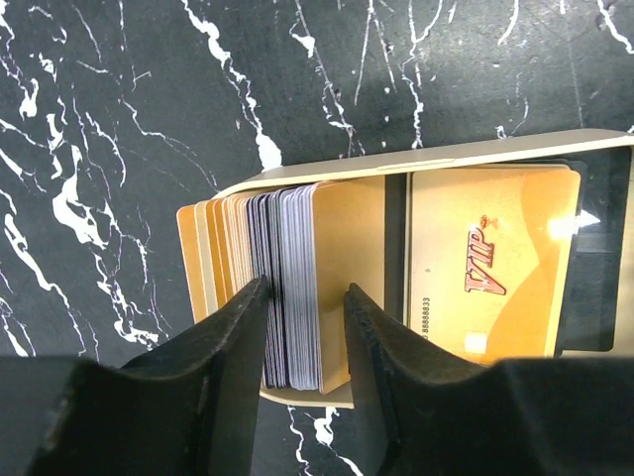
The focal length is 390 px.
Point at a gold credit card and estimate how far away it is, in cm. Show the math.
Pixel: (493, 228)
Opposite edges: (411, 262), (566, 265)
Apparent size = √((566 − 411)² + (265 − 262)²) = 155 px
Actual size ≈ 5.7 cm
Distance from the camera = focal length × actual size / apparent size = 390 × 5.7 / 155 = 14.3 cm
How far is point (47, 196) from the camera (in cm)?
22.3
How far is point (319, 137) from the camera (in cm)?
17.3
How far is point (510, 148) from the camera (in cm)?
13.4
